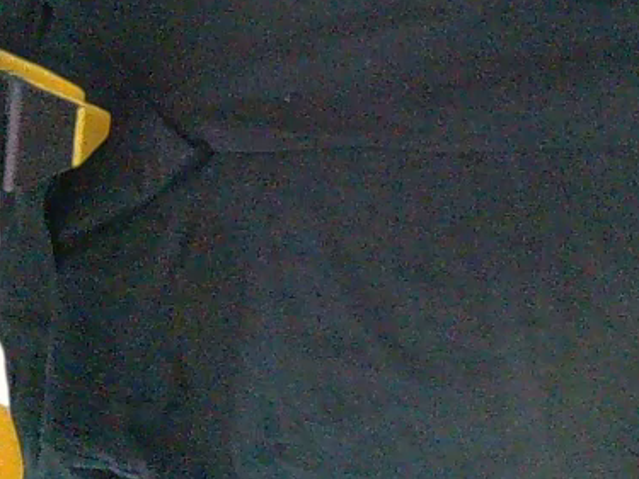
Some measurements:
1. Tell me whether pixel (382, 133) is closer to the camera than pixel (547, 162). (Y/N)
N.
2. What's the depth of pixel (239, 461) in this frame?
Somewhere near 36.1 cm.
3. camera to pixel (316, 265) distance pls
Maybe 34.1 cm.
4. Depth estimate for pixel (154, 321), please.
Around 40.8 cm.
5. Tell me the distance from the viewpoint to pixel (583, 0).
25.8 cm.
